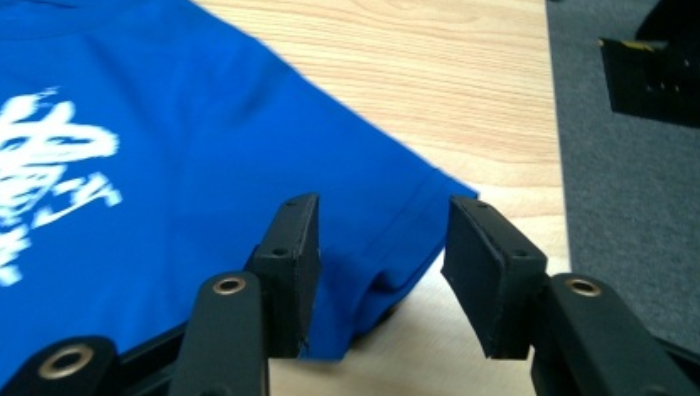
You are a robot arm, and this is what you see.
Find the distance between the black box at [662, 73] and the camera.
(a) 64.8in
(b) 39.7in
b

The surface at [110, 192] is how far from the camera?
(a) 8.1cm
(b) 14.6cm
b

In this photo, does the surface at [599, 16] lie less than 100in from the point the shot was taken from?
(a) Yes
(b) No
a

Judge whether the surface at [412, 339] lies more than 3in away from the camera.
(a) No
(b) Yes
b

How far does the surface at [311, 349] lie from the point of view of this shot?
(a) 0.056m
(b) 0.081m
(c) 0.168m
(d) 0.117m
d

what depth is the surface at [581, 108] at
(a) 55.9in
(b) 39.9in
b

